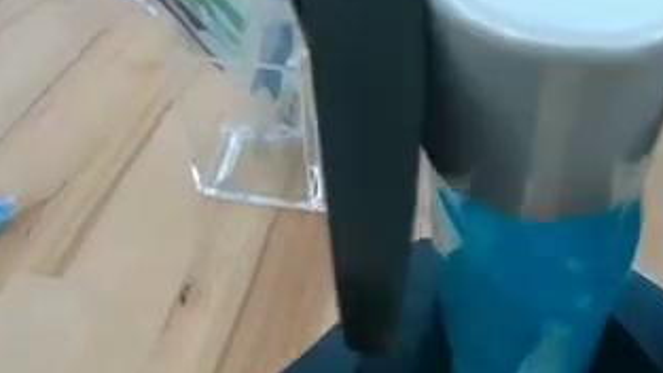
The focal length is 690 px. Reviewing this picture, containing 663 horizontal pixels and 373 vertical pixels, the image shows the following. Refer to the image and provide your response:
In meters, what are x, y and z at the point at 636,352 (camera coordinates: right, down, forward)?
(0.030, 0.017, 0.066)

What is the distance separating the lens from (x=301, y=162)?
341mm

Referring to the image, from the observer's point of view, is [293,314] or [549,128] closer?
[549,128]

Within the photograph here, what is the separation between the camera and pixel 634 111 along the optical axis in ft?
0.176

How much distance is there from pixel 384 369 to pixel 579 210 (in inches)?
0.92

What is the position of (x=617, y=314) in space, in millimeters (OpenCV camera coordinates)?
(32, 14, 74)

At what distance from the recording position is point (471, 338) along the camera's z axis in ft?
0.261

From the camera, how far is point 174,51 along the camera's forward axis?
418 mm

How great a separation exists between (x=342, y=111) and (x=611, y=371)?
0.135 feet

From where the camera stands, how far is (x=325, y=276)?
0.955 ft

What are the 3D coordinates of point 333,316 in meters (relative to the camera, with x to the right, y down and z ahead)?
(0.002, 0.051, 0.277)

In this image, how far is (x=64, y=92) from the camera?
393 mm

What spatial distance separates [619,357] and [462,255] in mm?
20

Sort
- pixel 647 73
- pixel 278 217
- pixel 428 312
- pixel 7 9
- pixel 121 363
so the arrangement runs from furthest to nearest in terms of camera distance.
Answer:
pixel 7 9 → pixel 278 217 → pixel 121 363 → pixel 428 312 → pixel 647 73

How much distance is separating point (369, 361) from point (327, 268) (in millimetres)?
228

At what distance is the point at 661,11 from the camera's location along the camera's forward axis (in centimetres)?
5.1

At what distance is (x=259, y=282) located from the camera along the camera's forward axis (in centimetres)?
29.2

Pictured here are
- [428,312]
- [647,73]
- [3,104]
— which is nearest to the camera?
[647,73]

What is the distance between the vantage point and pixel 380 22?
0.058m

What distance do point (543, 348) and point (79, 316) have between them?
0.246 meters

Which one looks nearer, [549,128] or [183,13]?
[549,128]

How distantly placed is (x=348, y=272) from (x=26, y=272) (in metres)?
0.277

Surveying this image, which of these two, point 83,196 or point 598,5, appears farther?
point 83,196
